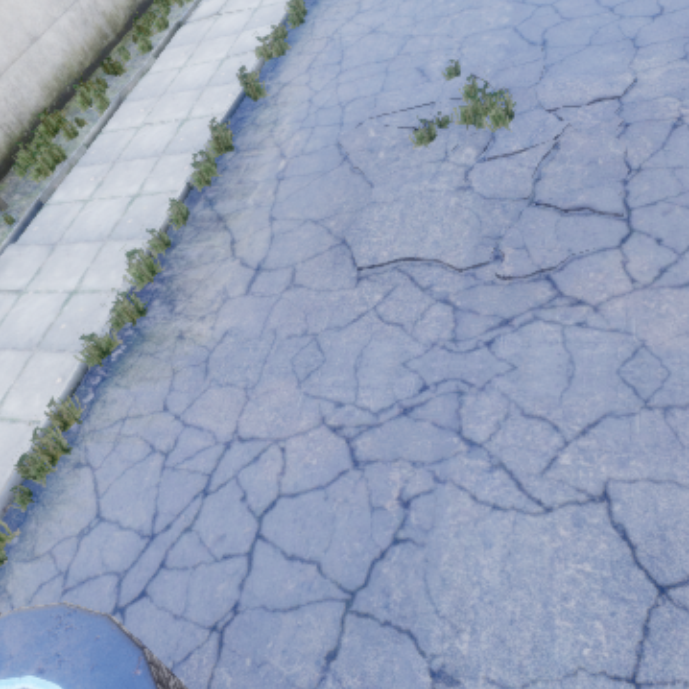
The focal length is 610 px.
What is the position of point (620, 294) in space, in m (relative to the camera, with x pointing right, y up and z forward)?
(2.53, 0.48, 5.72)

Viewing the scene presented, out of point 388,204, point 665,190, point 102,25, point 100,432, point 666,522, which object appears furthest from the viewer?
point 102,25

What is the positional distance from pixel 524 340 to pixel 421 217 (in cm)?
212

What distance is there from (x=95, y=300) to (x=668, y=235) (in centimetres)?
686

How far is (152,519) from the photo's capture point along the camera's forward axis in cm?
583

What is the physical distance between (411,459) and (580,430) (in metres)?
1.39

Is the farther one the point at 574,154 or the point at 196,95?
the point at 196,95

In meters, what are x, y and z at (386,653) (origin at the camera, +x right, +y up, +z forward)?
(0.29, -2.18, 4.57)

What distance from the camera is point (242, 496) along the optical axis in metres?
5.68

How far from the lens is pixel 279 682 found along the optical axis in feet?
15.3

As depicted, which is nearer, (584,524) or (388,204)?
(584,524)

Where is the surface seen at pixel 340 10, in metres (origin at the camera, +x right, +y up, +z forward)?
(-0.08, 6.40, 11.28)

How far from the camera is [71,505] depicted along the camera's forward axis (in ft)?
20.4

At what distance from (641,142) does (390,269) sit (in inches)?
123

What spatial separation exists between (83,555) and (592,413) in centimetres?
473

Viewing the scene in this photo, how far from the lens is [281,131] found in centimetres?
930

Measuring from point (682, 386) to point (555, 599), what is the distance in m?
1.98

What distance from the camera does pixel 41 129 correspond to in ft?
38.2

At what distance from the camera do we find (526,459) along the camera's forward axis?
16.7 feet

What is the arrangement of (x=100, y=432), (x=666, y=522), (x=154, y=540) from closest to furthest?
1. (x=666, y=522)
2. (x=154, y=540)
3. (x=100, y=432)

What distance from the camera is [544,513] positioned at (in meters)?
4.80

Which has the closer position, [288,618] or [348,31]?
[288,618]

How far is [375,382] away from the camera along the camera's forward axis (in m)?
5.97
